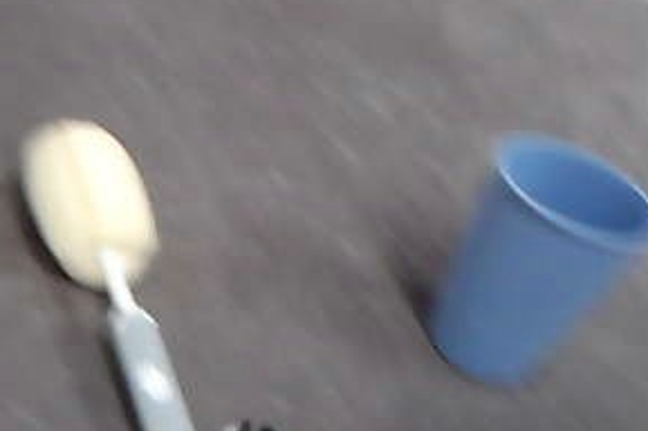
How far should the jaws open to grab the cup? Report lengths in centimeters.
7.0 centimeters.
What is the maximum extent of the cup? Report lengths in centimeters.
12.2 centimeters.
